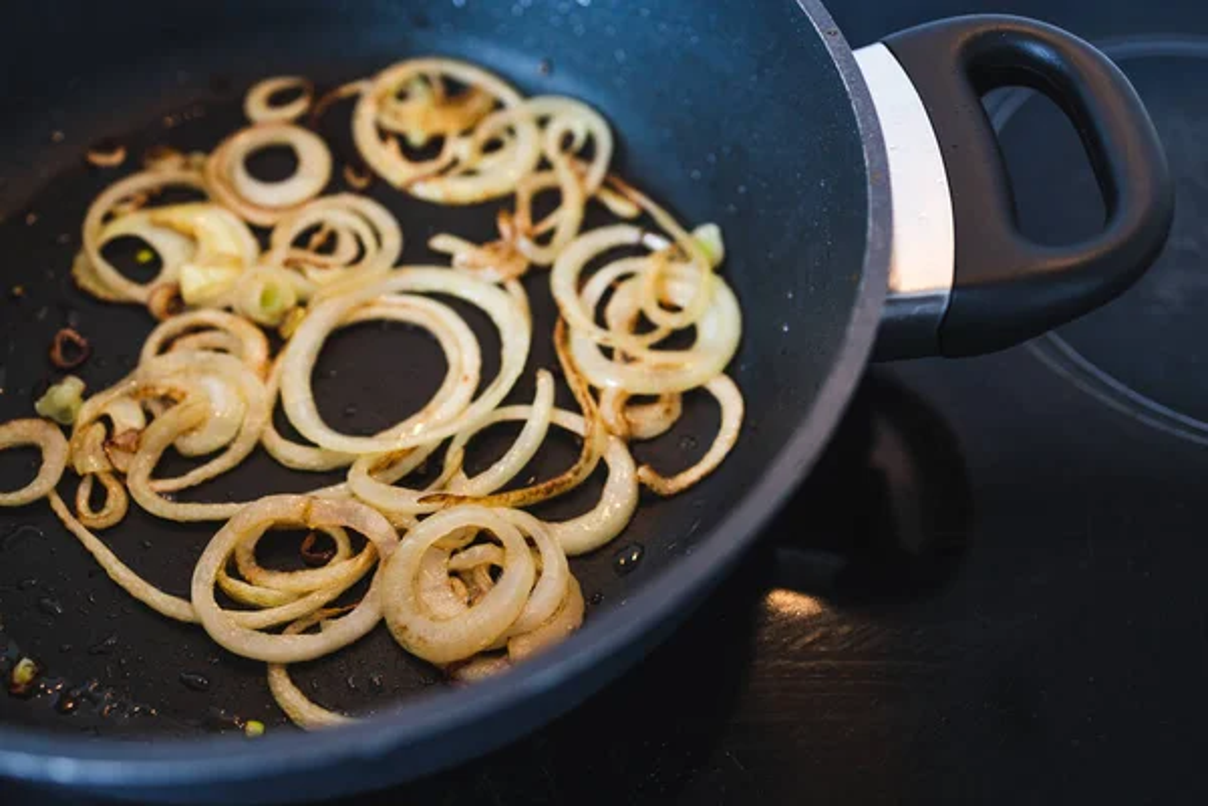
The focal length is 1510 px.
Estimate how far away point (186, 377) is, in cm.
40.8
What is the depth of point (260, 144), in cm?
47.0
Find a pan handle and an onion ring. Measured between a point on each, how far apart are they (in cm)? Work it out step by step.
Pan handle: pixel (973, 186), depth ≈ 34.7 cm
Onion ring: pixel (307, 518), depth ≈ 37.6 cm
Offset in the image plane ≈ 17.8 cm
Depth offset = 37.6 - 34.7 = 2.9 cm
Total distance = √(offset in the image plane² + depth offset²) = √(17.8² + 2.9²) = 18.0 cm
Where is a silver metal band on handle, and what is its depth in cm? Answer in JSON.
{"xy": [913, 212], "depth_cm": 34.4}
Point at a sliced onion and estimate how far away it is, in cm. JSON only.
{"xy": [417, 430], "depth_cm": 39.8}
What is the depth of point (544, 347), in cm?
42.3
